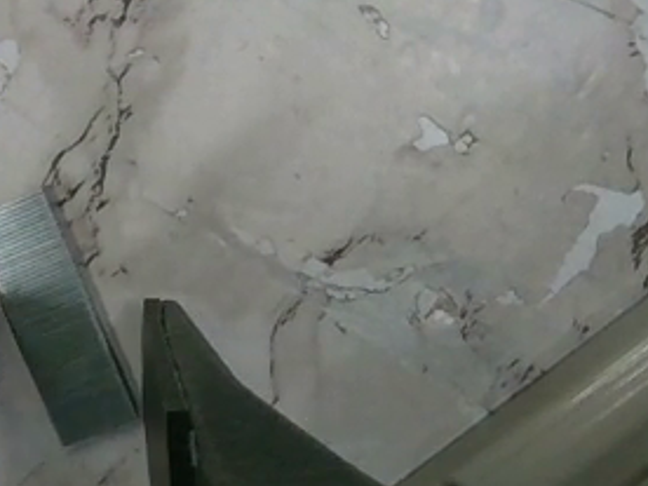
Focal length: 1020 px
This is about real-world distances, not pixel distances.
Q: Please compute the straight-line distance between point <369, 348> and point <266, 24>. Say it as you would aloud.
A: Five centimetres
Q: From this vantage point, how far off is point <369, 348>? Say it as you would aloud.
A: Sixteen centimetres
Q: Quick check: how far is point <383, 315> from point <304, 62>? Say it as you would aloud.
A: Four centimetres
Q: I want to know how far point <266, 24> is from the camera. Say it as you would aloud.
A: Fifteen centimetres
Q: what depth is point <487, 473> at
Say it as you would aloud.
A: Sixteen centimetres
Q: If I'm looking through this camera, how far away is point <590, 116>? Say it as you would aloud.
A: Fifteen centimetres
